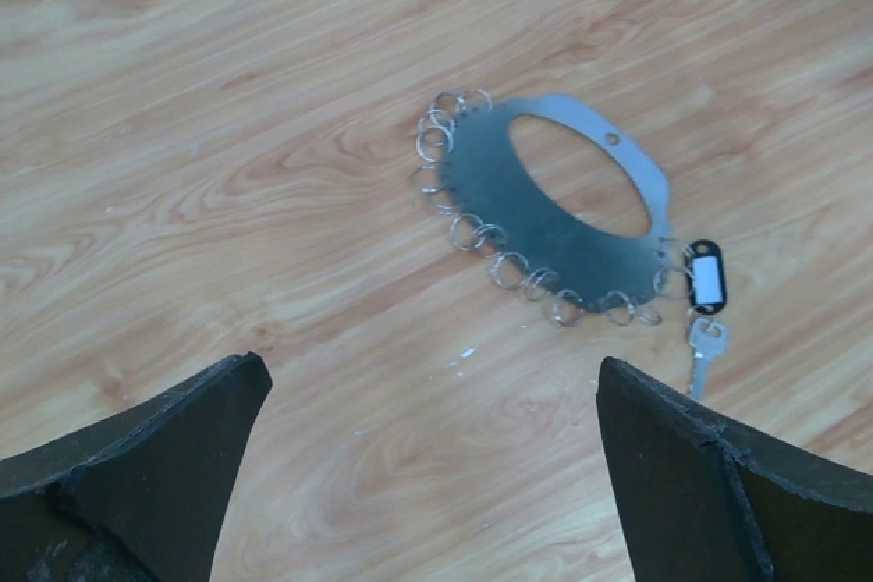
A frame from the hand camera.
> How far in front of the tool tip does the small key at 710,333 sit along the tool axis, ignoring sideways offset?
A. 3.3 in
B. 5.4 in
B.
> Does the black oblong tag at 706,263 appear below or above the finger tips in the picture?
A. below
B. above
B.
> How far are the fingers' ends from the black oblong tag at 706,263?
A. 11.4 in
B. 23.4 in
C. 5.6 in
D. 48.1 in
A.
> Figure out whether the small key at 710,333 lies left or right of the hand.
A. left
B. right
B.
